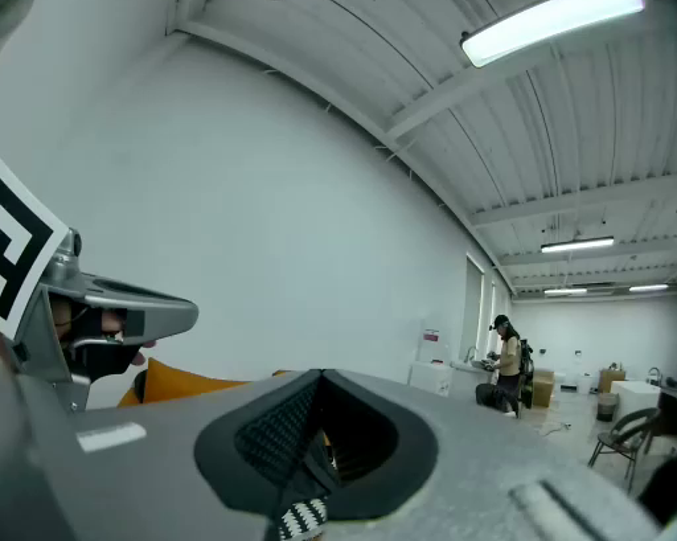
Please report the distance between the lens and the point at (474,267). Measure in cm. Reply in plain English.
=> The z-distance from the camera to the point at (474,267) is 293.5 cm.
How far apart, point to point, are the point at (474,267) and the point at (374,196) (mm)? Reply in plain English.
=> The straight-line distance between the point at (474,267) and the point at (374,196) is 2385 mm.
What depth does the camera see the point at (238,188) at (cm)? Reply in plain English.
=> From where the picture was taken, the point at (238,188) is about 99.2 cm away.
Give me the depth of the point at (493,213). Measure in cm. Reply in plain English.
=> Along the camera's viewing axis, the point at (493,213) is 224.4 cm out.
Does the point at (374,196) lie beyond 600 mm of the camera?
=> Yes.
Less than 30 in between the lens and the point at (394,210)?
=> No.
